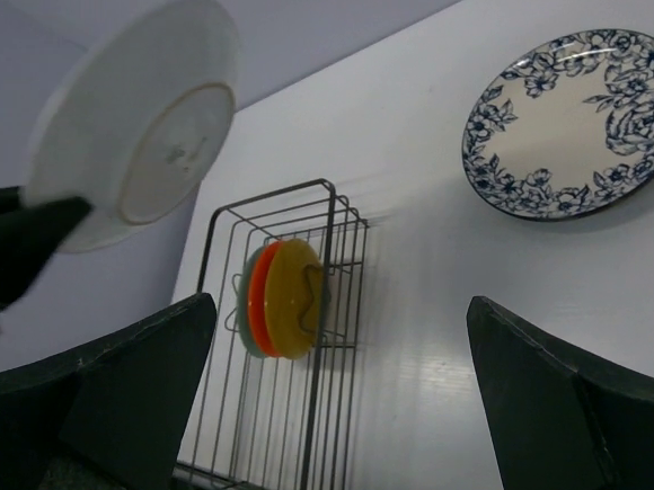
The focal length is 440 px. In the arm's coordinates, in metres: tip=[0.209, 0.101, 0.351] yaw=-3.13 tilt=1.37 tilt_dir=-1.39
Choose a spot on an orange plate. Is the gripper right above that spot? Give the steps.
Orange plate: at (257, 288)
Going straight down, the gripper lands at: (594, 399)
Error right in the image ≈ -0.297 m
Error up in the image ≈ 0.127 m
Image right, in the arm's axes = (cos(yaw), sin(yaw)) = (cos(-3.13), sin(-3.13)) = (-1.000, -0.012)
Image up, in the arm's axes = (-sin(yaw), cos(yaw)) = (0.012, -1.000)
Move = error right · image right + error up · image up = -0.297 · (-1.000, -0.012) + 0.127 · (0.012, -1.000) = (0.299, -0.123) m
Target = tip + move = (0.209, 0.101) + (0.299, -0.123) = (0.508, -0.022) m
Distance to move = √(0.299² + (-0.123)²) = 0.323 m
Lined up (within 0.02 m)? 0.323 ≥ 0.02, so no
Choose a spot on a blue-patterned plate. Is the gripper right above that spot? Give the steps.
Blue-patterned plate: at (585, 117)
Going straight down, the gripper lands at: (594, 399)
Error right in the image ≈ 0.052 m (measured parallel to the ground, though from here the point appears left of the landing spot)
Error up in the image ≈ 0.266 m
Image right, in the arm's axes = (cos(yaw), sin(yaw)) = (cos(-3.13), sin(-3.13)) = (-1.000, -0.012)
Image up, in the arm's axes = (-sin(yaw), cos(yaw)) = (0.012, -1.000)
Move = error right · image right + error up · image up = 0.052 · (-1.000, -0.012) + 0.266 · (0.012, -1.000) = (-0.049, -0.267) m
Target = tip + move = (0.209, 0.101) + (-0.049, -0.267) = (0.160, -0.166) m
Distance to move = √((-0.049)² + (-0.267)²) = 0.271 m
Lined up (within 0.02 m)? 0.271 ≥ 0.02, so no
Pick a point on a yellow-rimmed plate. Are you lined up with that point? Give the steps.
Yellow-rimmed plate: at (294, 279)
Going straight down, the gripper lands at: (594, 399)
Error right in the image ≈ -0.273 m
Error up in the image ≈ 0.144 m
Image right, in the arm's axes = (cos(yaw), sin(yaw)) = (cos(-3.13), sin(-3.13)) = (-1.000, -0.012)
Image up, in the arm's axes = (-sin(yaw), cos(yaw)) = (0.012, -1.000)
Move = error right · image right + error up · image up = -0.273 · (-1.000, -0.012) + 0.144 · (0.012, -1.000) = (0.275, -0.141) m
Target = tip + move = (0.209, 0.101) + (0.275, -0.141) = (0.484, -0.040) m
Distance to move = √(0.275² + (-0.141)²) = 0.309 m
Lined up (within 0.02 m)? 0.309 ≥ 0.02, so no
